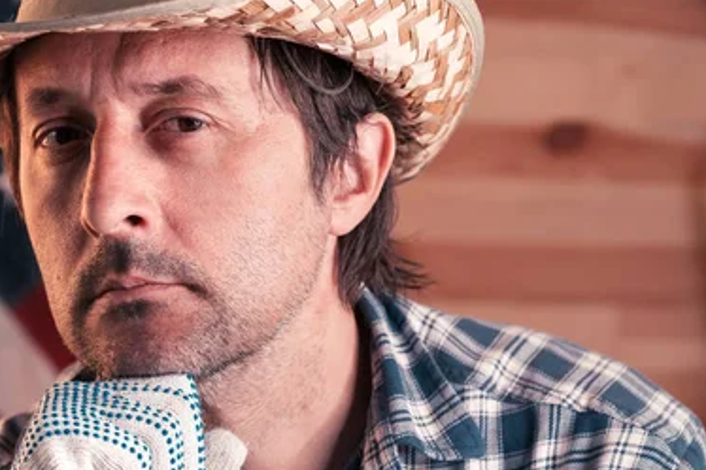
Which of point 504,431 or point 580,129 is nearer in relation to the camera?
point 504,431

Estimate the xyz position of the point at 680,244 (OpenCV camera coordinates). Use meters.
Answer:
(0.60, 0.02, 2.62)

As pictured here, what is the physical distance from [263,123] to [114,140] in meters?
0.15

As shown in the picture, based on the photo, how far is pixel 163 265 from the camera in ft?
4.24

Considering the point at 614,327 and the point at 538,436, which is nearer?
the point at 538,436

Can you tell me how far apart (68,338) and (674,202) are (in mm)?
1529

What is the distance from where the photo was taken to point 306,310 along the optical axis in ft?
4.81

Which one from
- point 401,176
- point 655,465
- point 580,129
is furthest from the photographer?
point 580,129

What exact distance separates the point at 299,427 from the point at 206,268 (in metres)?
0.25

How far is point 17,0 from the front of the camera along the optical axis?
2.39 meters

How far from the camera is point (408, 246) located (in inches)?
102

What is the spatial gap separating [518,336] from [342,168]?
289 mm

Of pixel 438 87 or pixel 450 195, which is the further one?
pixel 450 195

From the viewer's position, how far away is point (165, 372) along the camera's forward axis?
4.31ft

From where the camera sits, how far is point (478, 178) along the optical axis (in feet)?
8.65

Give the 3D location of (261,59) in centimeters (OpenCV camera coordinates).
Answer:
(-9, -17, 138)

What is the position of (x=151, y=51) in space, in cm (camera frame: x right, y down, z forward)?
(-19, -17, 132)

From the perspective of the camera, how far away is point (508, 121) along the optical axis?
2.62 meters

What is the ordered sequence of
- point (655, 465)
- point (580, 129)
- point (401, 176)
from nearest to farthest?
point (655, 465) < point (401, 176) < point (580, 129)

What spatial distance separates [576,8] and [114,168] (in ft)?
4.89

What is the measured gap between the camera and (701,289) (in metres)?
2.62

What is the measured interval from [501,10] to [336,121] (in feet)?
3.96

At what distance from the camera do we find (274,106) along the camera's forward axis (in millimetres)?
1394
